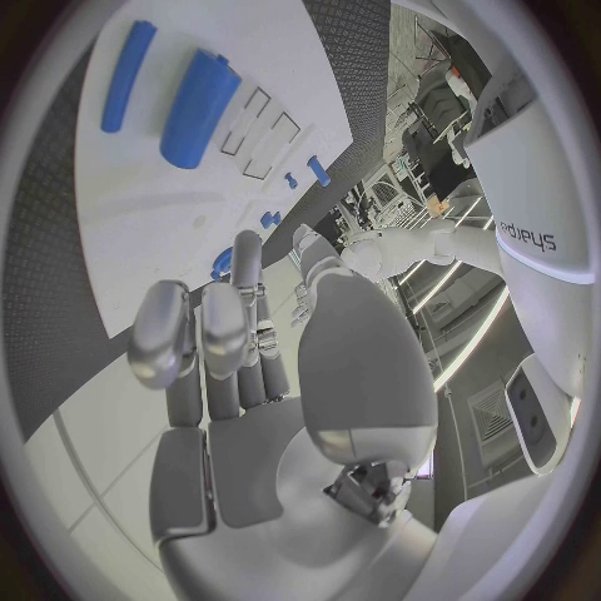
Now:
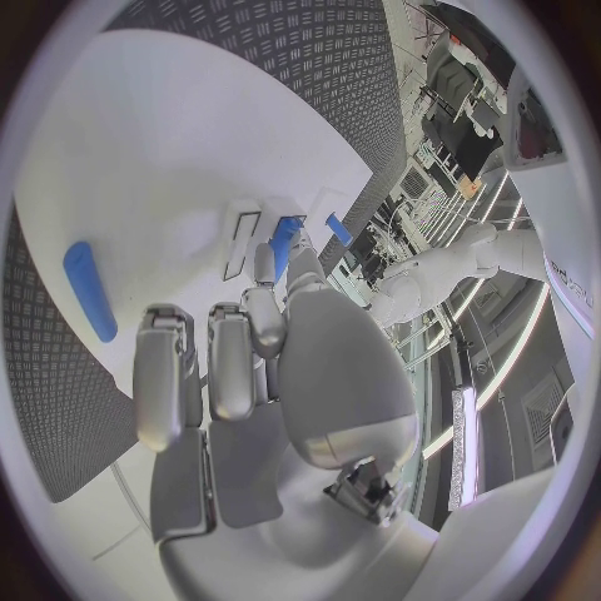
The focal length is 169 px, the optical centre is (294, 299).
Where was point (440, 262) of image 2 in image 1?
[401, 239]
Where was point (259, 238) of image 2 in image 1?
[262, 124]
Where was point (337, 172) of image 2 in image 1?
[327, 117]
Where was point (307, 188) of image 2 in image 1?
[302, 113]
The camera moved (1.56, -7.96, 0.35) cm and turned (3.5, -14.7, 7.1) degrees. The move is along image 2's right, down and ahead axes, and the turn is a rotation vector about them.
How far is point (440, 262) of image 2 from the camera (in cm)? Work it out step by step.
In image 1: (401, 239)
Lens distortion: too large to triangulate
Estimated depth ≈ 30.5 cm
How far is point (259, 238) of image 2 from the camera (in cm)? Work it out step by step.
In image 1: (262, 124)
Lens distortion: too large to triangulate
Estimated depth ≈ 13.4 cm
